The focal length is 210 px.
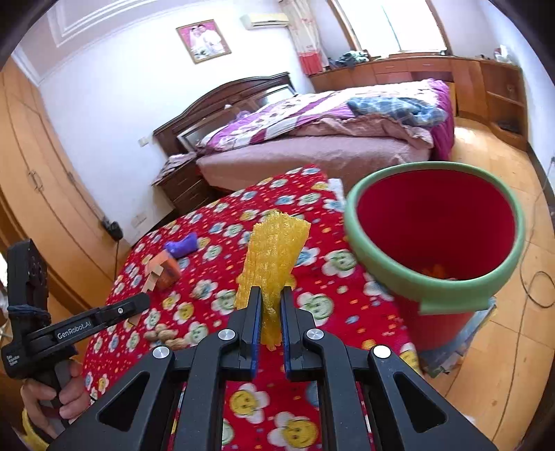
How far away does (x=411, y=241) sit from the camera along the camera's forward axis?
0.341m

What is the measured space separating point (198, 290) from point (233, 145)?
153.2 cm

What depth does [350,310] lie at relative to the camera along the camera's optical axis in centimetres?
18.1

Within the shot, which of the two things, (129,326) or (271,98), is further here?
(271,98)

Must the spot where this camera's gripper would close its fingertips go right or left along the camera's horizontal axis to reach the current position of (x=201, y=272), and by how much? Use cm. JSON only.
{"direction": "left", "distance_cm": 11.7}

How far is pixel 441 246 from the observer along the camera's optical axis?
31.4cm

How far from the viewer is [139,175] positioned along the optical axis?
1.859 metres

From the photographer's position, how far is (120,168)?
5.583 ft

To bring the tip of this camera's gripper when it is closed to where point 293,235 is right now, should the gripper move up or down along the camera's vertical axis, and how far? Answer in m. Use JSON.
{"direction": "up", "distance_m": 0.038}

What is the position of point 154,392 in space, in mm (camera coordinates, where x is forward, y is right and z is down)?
(44, -35, 46)

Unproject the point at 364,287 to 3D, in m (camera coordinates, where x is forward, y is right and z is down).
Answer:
(0.191, 0.089, 0.049)

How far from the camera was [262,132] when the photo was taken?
1.336 metres

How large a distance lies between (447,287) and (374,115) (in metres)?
0.726

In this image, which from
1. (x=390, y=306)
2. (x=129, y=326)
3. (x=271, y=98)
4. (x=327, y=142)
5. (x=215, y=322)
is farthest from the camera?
(x=271, y=98)

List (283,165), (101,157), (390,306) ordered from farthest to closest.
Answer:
(101,157)
(283,165)
(390,306)

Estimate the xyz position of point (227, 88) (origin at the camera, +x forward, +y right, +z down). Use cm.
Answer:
(211.4, -54.9, -181.2)

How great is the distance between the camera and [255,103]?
235.0 cm

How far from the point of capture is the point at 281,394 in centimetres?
14.5

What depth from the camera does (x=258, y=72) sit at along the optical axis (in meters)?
2.303

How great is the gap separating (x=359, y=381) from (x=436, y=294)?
0.131m

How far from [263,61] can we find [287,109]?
49.80 inches

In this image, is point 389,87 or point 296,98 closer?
point 389,87

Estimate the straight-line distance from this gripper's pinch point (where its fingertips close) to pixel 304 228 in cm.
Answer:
4.6

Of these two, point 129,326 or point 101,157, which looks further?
point 101,157

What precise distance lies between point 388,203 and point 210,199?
1.971 metres

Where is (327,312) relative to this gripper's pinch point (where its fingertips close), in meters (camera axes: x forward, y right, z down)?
(0.062, 0.051, 0.035)

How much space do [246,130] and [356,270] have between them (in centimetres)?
189.5
